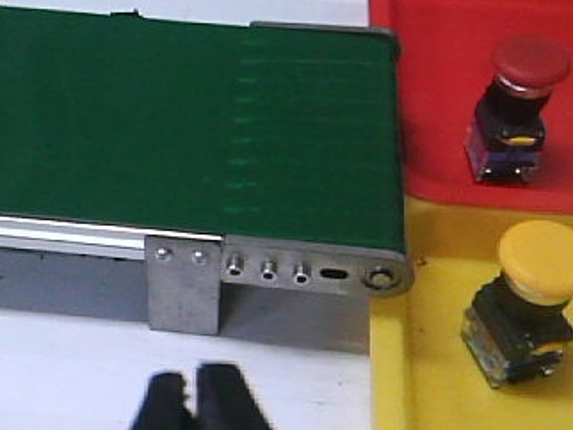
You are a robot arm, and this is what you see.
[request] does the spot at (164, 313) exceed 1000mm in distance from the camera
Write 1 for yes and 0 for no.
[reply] 0
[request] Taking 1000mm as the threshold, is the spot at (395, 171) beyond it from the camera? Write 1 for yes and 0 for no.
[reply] 0
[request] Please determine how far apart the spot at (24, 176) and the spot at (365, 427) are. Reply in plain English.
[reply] Roughly 187mm in a straight line.
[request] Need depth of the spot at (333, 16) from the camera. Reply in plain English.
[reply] Maybe 596mm.
